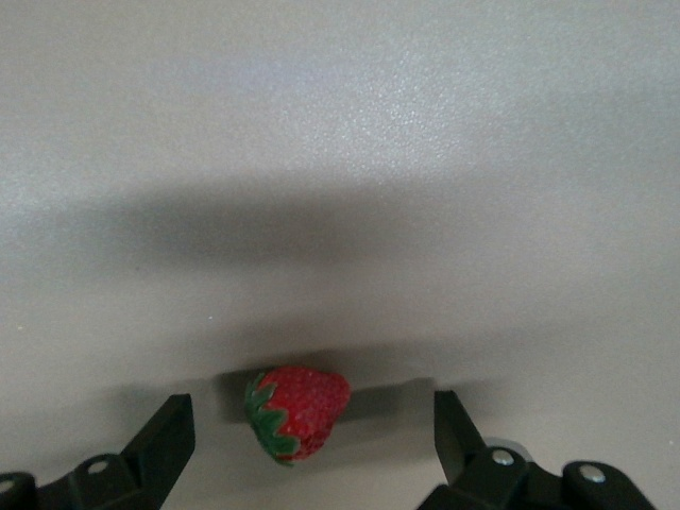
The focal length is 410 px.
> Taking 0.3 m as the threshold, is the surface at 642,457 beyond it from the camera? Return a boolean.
False
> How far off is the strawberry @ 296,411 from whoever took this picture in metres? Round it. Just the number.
0.13
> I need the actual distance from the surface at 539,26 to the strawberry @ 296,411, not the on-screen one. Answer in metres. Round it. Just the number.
0.15
